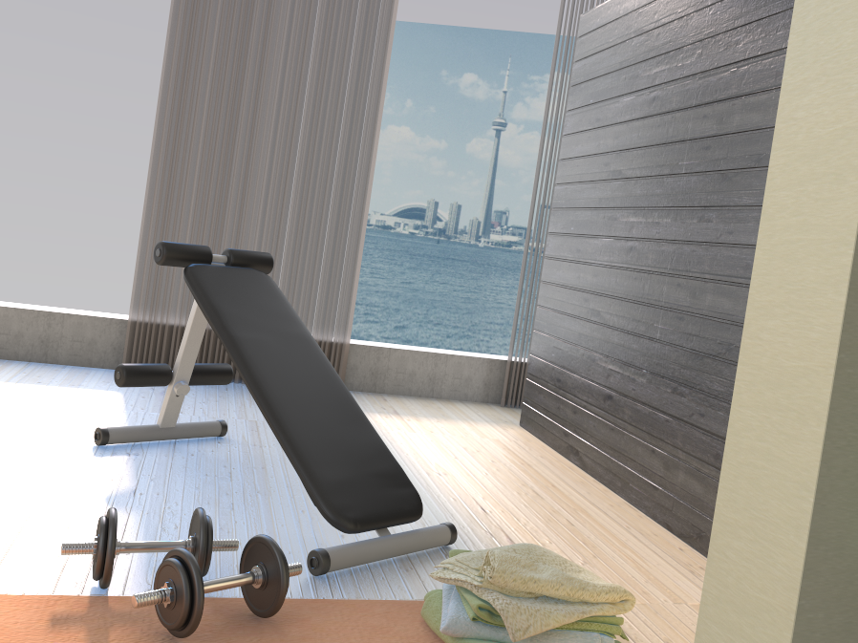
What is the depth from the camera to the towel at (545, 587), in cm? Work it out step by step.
Edge pixels: (471, 551), (619, 626)
True size across the line of sight: about 38.1 cm
Size in pixels = sqrt((619 - 471)^2 + (626 - 551)^2) = 166 px
Focal length: about 850 px
Depth = focal length * true size / size in pixels = 850 * 38.1 / 166 = 195.1 cm
